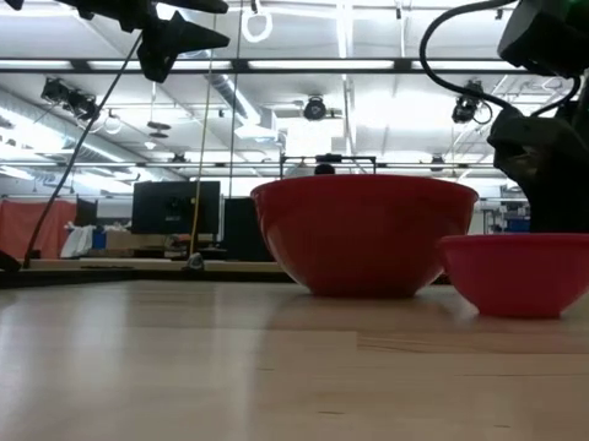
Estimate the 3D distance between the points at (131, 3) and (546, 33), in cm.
40.9
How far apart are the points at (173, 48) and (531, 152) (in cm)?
39.5
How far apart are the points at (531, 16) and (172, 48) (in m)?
0.369
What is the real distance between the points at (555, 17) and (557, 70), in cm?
4.3
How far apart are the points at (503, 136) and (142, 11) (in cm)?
39.3
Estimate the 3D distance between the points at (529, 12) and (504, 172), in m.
0.138
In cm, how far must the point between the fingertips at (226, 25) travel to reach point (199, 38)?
3.7
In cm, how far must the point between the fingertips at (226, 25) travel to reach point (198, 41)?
3.8
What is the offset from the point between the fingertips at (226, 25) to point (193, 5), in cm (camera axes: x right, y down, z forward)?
-2.2, -0.3, -3.4
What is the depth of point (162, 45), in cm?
43.9
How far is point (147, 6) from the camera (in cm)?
42.6
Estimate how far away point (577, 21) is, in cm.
27.9
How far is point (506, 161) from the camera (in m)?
0.298
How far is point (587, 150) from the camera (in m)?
0.252
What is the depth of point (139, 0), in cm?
40.8
